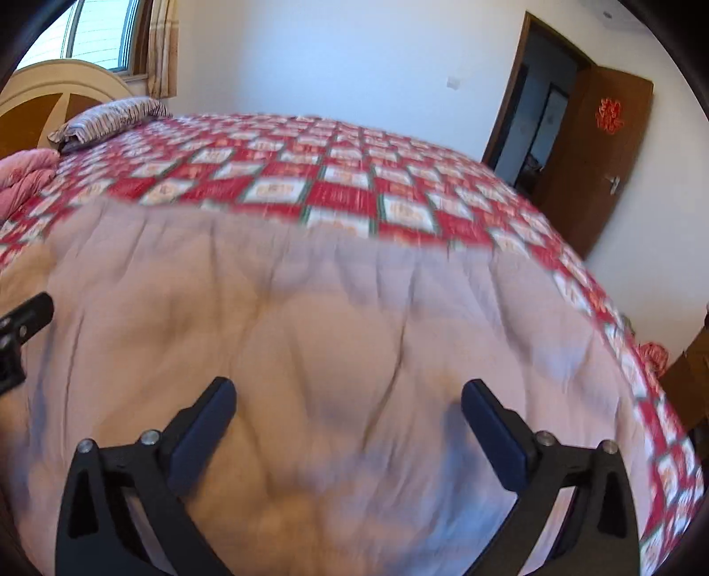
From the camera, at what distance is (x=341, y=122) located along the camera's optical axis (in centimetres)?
100.8

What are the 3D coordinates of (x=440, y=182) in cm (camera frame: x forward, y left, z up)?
(55.4, -21.7, 27.6)

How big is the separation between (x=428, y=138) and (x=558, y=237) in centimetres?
161.2

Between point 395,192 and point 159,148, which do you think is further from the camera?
point 159,148

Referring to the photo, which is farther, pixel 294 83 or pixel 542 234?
pixel 294 83

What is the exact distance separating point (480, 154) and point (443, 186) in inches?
71.26

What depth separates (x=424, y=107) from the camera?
5.144ft

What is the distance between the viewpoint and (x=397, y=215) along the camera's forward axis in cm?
36.1

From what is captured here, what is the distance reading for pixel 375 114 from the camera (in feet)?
5.338

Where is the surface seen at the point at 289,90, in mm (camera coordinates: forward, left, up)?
(1466, 404, 1509)

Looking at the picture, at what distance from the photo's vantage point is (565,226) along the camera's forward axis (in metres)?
1.680

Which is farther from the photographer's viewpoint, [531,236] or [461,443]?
[531,236]

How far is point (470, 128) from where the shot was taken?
164.3cm

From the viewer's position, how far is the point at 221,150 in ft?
1.604

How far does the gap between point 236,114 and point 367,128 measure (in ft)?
1.999

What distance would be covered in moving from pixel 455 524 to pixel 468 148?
7.681 feet

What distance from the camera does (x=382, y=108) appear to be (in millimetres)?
1590

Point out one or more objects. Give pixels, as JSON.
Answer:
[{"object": "brown door", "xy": [593, 164]}]
